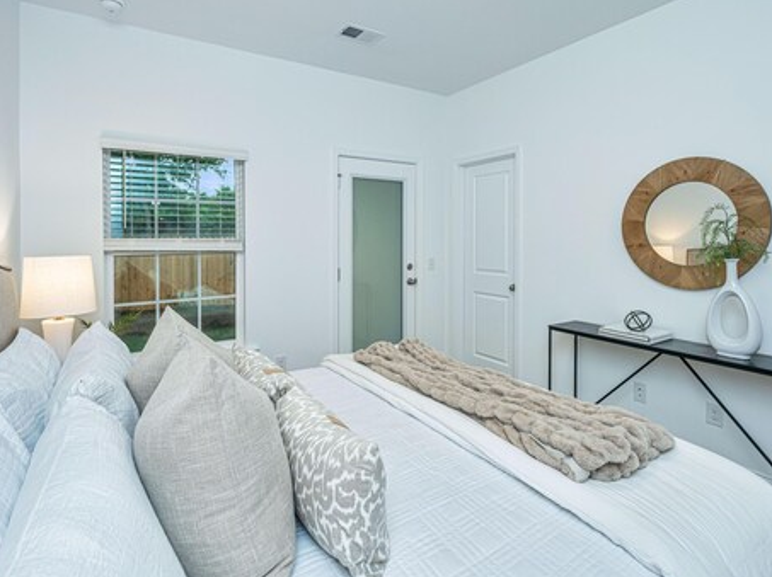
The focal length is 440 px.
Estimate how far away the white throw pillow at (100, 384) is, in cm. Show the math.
Edge pixels: (95, 322), (130, 435)
Real span ≈ 30.4 cm
Span in pixels = sqrt((130 - 95)^2 + (435 - 322)^2) = 118 px
Depth = focal length * real span / span in pixels = 440 * 30.4 / 118 = 113.4 cm
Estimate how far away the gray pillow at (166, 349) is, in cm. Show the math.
Edge pixels: (132, 396), (229, 349)
Real span ≈ 30.3 cm
Span in pixels = sqrt((229 - 132)^2 + (396 - 349)^2) = 108 px
Depth = focal length * real span / span in pixels = 440 * 30.3 / 108 = 123.4 cm
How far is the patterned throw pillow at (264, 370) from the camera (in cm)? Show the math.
Edge pixels: (233, 347), (287, 392)
Real span ≈ 23.2 cm
Span in pixels = sqrt((287 - 233)^2 + (392 - 347)^2) = 70 px
Depth = focal length * real span / span in pixels = 440 * 23.2 / 70 = 145.8 cm
